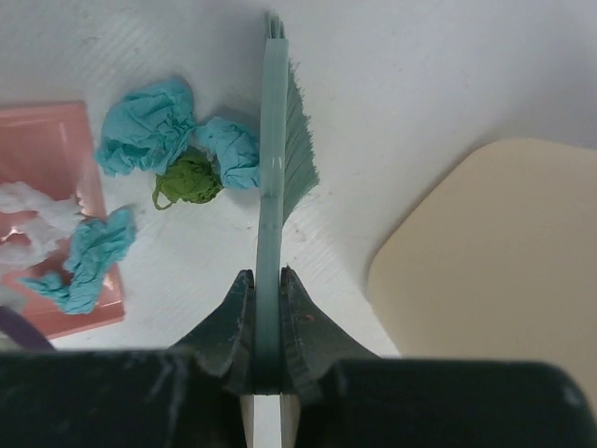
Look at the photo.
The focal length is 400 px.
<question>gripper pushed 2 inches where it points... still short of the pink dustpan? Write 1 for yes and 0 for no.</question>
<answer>1</answer>
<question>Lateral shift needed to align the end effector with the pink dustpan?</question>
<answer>5.5 inches left</answer>
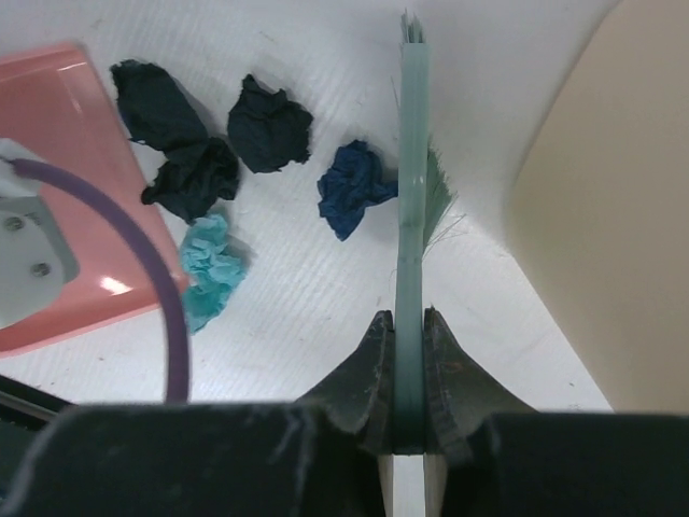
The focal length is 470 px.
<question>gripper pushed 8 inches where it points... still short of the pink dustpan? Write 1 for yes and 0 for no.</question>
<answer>0</answer>
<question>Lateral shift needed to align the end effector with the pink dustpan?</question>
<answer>8.0 inches left</answer>
